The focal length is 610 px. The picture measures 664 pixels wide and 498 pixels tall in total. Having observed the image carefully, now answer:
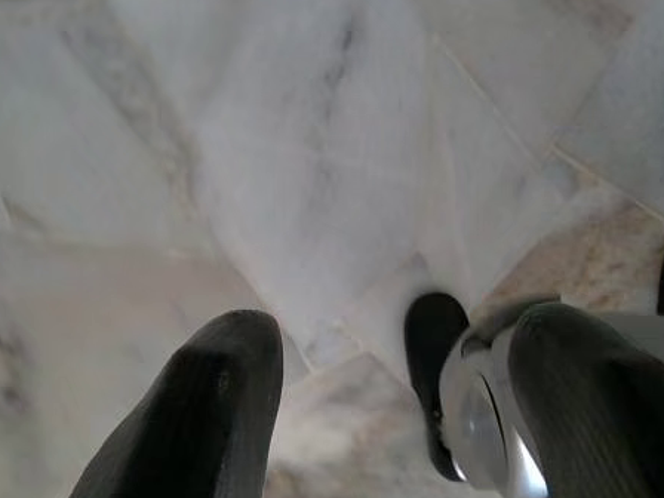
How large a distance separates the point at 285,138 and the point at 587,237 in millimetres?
349

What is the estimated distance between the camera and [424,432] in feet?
2.151

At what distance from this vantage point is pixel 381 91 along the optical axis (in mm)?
670

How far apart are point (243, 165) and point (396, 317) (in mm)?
238

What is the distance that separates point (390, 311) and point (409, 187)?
138 mm

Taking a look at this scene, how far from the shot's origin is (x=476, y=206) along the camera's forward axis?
0.660m

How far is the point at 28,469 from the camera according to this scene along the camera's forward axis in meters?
0.682

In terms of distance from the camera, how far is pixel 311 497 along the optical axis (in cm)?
66.1

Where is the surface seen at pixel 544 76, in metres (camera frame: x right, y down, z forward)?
(0.232, -0.187, 0.660)

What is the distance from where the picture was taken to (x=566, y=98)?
0.658m

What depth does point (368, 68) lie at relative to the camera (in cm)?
67.1

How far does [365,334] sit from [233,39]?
355 mm

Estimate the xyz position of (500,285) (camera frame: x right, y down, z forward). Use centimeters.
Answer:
(18.5, 4.0, 65.5)

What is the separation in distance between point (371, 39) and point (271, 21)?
0.362 ft

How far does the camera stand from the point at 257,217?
67.5 cm

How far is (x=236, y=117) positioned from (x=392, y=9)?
20.6 cm

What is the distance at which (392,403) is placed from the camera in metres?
0.658

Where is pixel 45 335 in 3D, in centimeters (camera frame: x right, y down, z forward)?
(-32.3, 9.9, 68.6)
